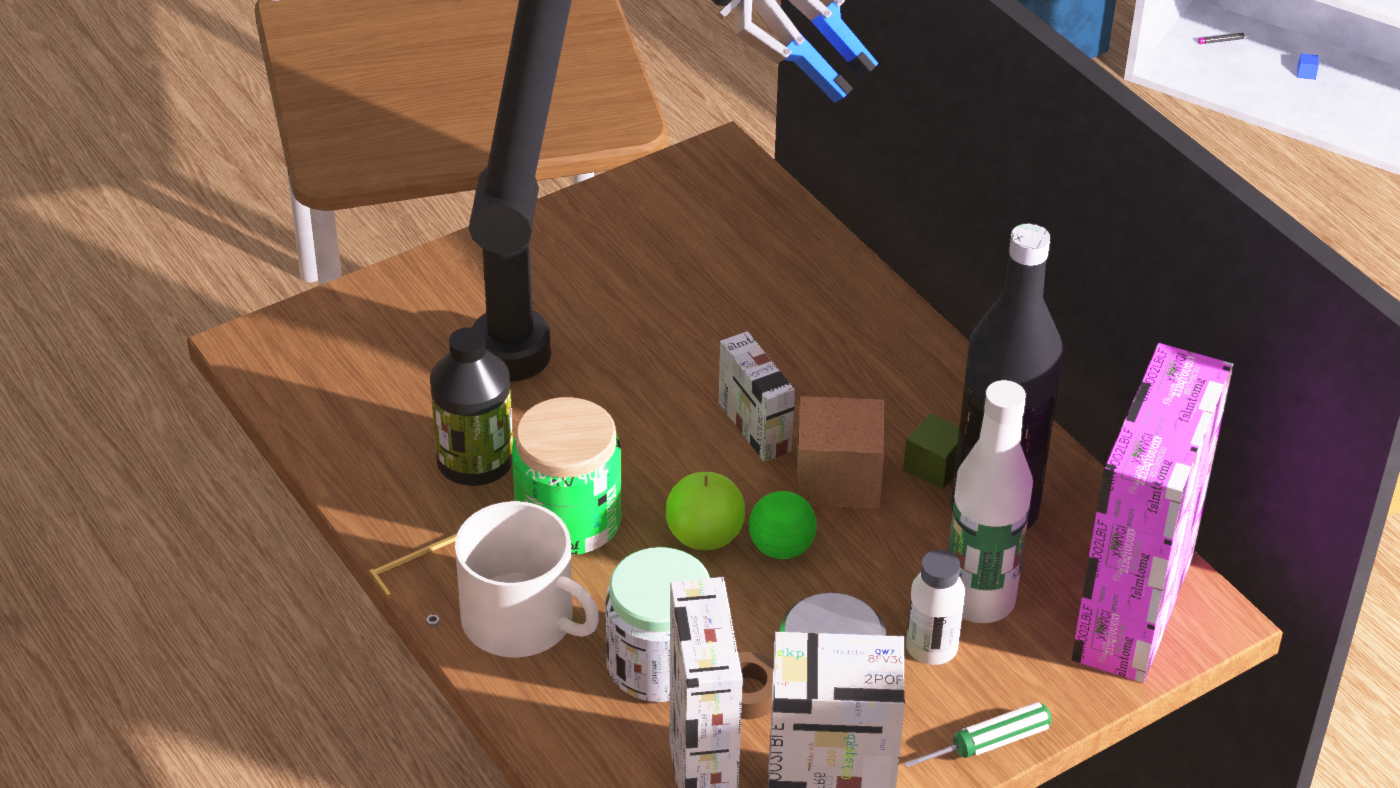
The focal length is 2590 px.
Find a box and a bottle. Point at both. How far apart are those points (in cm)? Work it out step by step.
Box: pixel (840, 451), depth ≈ 216.3 cm
Bottle: pixel (992, 508), depth ≈ 202.4 cm
Gap in the image plane ≈ 11.9 cm
Depth gap = 216.3 − 202.4 = 13.9 cm
Total distance = √(gap in the image plane² + depth gap²) = √(11.9² + 13.9²) = 18.3 cm
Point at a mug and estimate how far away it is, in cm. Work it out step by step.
Pixel: (516, 557)
Edge pixels: (489, 506), (542, 651)
Span in pixels = √((542 − 489)² + (651 − 506)²) = 154 px
Actual span ≈ 12.5 cm
Distance = focal length × actual span / span in pixels = 2590 × 12.5 / 154 = 210.2 cm
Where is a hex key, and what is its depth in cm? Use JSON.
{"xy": [404, 560], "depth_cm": 215.4}
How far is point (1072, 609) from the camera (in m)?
2.13
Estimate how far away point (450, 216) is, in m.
3.60
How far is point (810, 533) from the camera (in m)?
2.14
